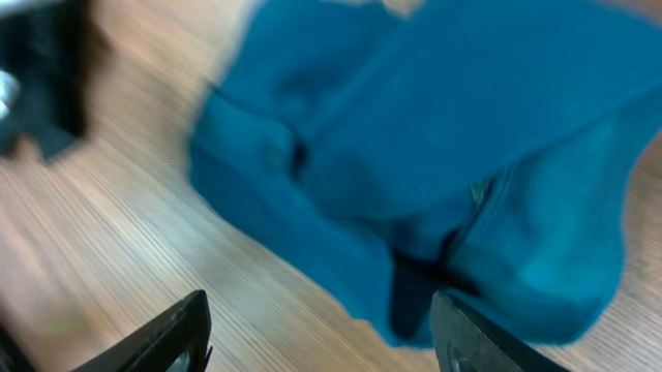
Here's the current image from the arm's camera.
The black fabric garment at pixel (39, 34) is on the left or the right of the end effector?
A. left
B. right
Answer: A. left
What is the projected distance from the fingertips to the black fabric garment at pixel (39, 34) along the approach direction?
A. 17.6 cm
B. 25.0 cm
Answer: B. 25.0 cm
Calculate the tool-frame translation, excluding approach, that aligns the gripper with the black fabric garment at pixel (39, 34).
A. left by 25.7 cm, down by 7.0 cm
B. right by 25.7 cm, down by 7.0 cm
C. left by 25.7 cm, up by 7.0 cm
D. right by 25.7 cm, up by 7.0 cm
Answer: C. left by 25.7 cm, up by 7.0 cm
